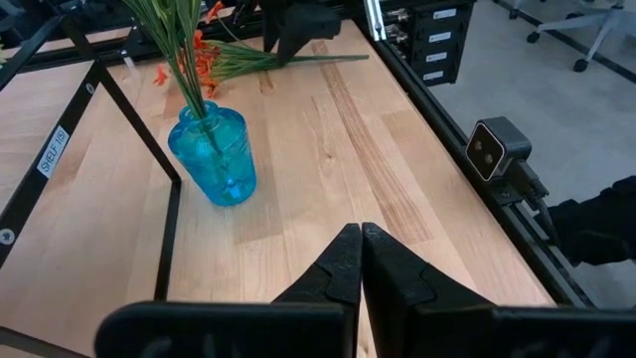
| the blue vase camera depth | 28.1 centimetres. |
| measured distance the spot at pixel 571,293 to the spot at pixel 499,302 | 5.4 centimetres. |
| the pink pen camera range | Not in this picture. |
